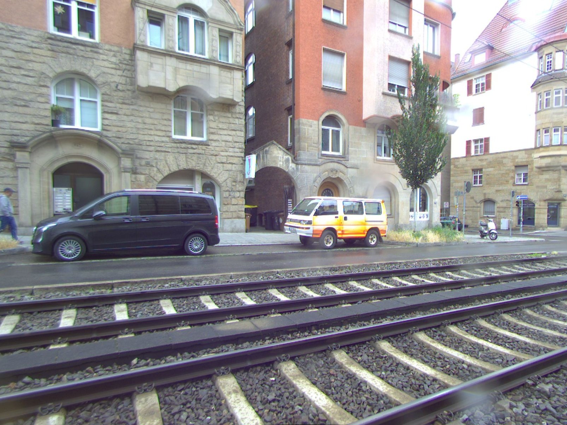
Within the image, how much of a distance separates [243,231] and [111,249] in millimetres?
6810

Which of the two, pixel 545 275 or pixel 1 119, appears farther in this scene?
pixel 1 119

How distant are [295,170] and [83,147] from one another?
907 cm

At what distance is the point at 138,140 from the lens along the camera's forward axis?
47.4ft

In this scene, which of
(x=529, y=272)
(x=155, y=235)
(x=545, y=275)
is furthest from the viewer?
(x=155, y=235)

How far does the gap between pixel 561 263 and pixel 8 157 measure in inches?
713

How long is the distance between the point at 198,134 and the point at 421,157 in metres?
10.3

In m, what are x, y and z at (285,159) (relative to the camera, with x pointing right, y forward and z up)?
(0.10, 17.49, 2.54)

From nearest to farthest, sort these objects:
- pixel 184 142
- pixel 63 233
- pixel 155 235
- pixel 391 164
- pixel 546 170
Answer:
pixel 63 233
pixel 155 235
pixel 184 142
pixel 391 164
pixel 546 170

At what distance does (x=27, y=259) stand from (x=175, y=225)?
11.8 feet

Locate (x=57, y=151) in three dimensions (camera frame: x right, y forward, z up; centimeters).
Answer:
(-817, 1332, 214)

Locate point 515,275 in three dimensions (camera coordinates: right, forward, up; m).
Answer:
(5.70, 8.18, -1.48)

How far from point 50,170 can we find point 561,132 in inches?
1495

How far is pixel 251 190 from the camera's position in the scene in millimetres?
23416

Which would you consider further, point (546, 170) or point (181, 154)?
point (546, 170)

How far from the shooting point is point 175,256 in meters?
10.3

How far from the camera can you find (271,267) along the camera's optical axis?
310 inches

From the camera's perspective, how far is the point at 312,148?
18.3m

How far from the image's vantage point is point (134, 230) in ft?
33.0

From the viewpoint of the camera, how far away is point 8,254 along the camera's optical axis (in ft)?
32.4

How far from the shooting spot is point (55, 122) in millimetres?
13285

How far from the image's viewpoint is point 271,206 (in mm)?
20819

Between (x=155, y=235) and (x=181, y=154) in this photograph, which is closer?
(x=155, y=235)
